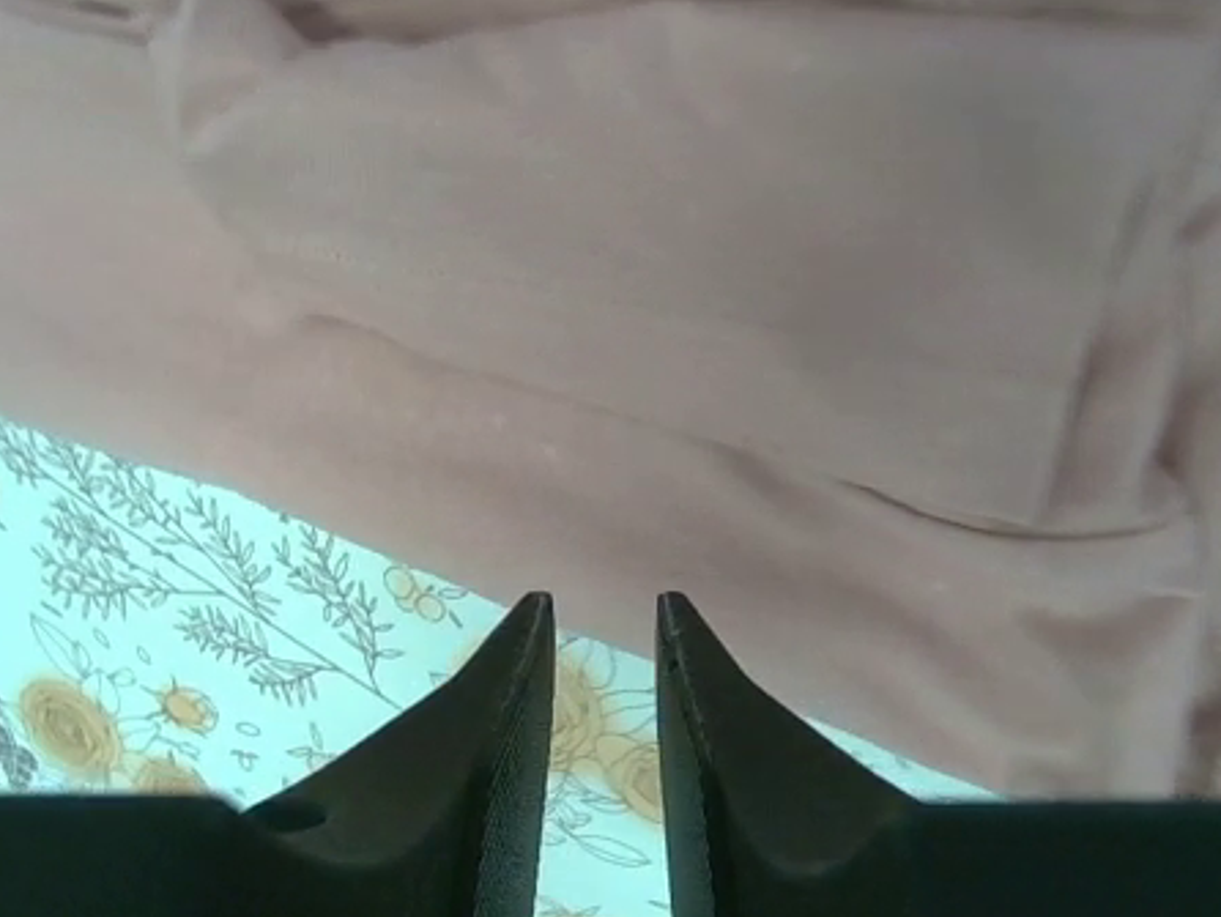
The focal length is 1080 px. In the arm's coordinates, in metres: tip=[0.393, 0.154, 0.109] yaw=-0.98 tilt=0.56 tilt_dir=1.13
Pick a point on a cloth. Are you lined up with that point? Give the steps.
Cloth: at (899, 234)
Where the gripper would land: (727, 425)
Error right in the image ≈ 0.030 m
Error up in the image ≈ 0.041 m
Image right, in the arm's axes = (cos(yaw), sin(yaw)) = (cos(-0.98), sin(-0.98)) = (0.557, -0.830)
Image up, in the arm's axes = (-sin(yaw), cos(yaw)) = (0.830, 0.557)
Move = error right × image right + error up × image up = 0.030 × (0.557, -0.830) + 0.041 × (0.830, 0.557) = (0.051, -0.002) m
New position = tip + move = (0.393, 0.154) + (0.051, -0.002) = (0.444, 0.152) m
Length of the move = √(0.051² + (-0.002)²) = 0.051 m
Lined up (within 0.02 m)? 0.051 ≥ 0.02, so no
